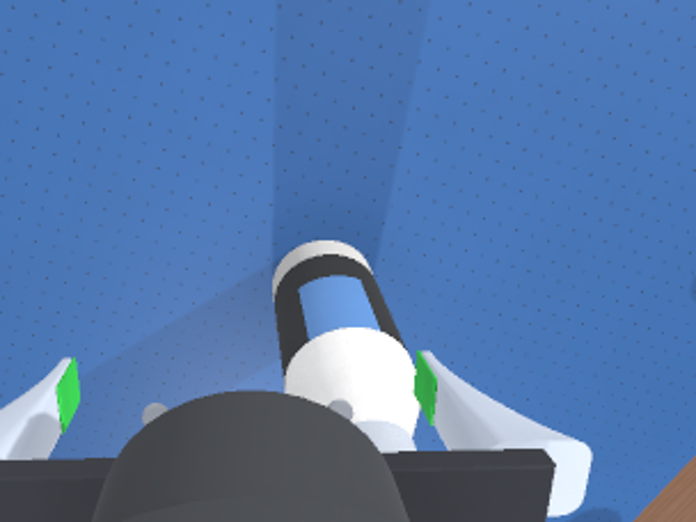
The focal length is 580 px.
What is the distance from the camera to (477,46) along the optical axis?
254mm

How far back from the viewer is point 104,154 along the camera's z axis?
0.243 m

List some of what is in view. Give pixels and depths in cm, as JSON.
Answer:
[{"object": "bottle", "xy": [344, 342], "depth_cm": 21.0}]

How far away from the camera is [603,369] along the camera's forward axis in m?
0.352

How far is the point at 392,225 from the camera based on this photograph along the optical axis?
0.938ft

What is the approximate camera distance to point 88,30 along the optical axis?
22.0 centimetres

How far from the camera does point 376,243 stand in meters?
0.289

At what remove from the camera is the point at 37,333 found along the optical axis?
0.911ft

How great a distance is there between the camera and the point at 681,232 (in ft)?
1.039
